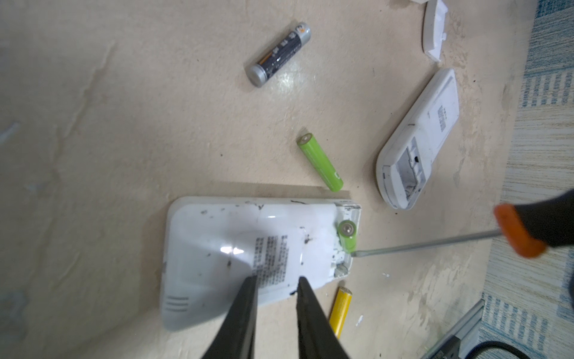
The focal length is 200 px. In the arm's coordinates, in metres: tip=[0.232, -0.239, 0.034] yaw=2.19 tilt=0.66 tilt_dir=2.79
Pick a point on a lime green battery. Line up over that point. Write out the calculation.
Lime green battery: pixel (347, 235)
Going straight down, the gripper lands at: (264, 279)
Error right in the picture: about 0.056 m
Error up in the picture: about 0.011 m
Picture right, in the arm's axes = (cos(yaw), sin(yaw)) = (cos(2.19), sin(2.19)) = (-0.580, 0.814)
Picture up, in the arm's axes = (-sin(yaw), cos(yaw)) = (-0.814, -0.580)
Move = error right * picture right + error up * picture up = 0.056 * (-0.580, 0.814) + 0.011 * (-0.814, -0.580) = (-0.041, 0.039) m
Goal = tip + move = (0.232, -0.239) + (-0.041, 0.039) = (0.191, -0.200) m
Length of the move = sqrt((-0.041)^2 + 0.039^2) = 0.057 m
Lined up before moving (within 0.02 m)? 0.057 >= 0.02, so no
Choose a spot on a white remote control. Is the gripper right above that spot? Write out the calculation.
White remote control: pixel (223, 242)
Going straight down, the gripper lands at: (264, 279)
Error right in the picture: about -0.020 m
Error up in the picture: about 0.023 m
Picture right, in the arm's axes = (cos(yaw), sin(yaw)) = (cos(2.19), sin(2.19)) = (-0.580, 0.814)
Picture up, in the arm's axes = (-sin(yaw), cos(yaw)) = (-0.814, -0.580)
Move = error right * picture right + error up * picture up = -0.020 * (-0.580, 0.814) + 0.023 * (-0.814, -0.580) = (-0.007, -0.030) m
Goal = tip + move = (0.232, -0.239) + (-0.007, -0.030) = (0.225, -0.269) m
Length of the move = sqrt((-0.007)^2 + (-0.030)^2) = 0.031 m
Lined up (within 0.02 m)? 0.031 >= 0.02, so no
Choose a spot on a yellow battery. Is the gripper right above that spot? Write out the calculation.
Yellow battery: pixel (340, 310)
Going straight down, the gripper lands at: (264, 279)
Error right in the picture: about 0.073 m
Error up in the picture: about -0.056 m
Picture right, in the arm's axes = (cos(yaw), sin(yaw)) = (cos(2.19), sin(2.19)) = (-0.580, 0.814)
Picture up, in the arm's axes = (-sin(yaw), cos(yaw)) = (-0.814, -0.580)
Move = error right * picture right + error up * picture up = 0.073 * (-0.580, 0.814) + (-0.056) * (-0.814, -0.580) = (0.003, 0.092) m
Goal = tip + move = (0.232, -0.239) + (0.003, 0.092) = (0.235, -0.147) m
Length of the move = sqrt(0.003^2 + 0.092^2) = 0.092 m
Lined up (within 0.02 m)? 0.092 >= 0.02, so no
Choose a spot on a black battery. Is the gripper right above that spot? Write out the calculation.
Black battery: pixel (278, 54)
Going straight down, the gripper lands at: (264, 279)
Error right in the picture: about 0.012 m
Error up in the picture: about 0.105 m
Picture right, in the arm's axes = (cos(yaw), sin(yaw)) = (cos(2.19), sin(2.19)) = (-0.580, 0.814)
Picture up, in the arm's axes = (-sin(yaw), cos(yaw)) = (-0.814, -0.580)
Move = error right * picture right + error up * picture up = 0.012 * (-0.580, 0.814) + 0.105 * (-0.814, -0.580) = (-0.092, -0.051) m
Goal = tip + move = (0.232, -0.239) + (-0.092, -0.051) = (0.140, -0.290) m
Length of the move = sqrt((-0.092)^2 + (-0.051)^2) = 0.105 m
Lined up (within 0.02 m)? 0.105 >= 0.02, so no
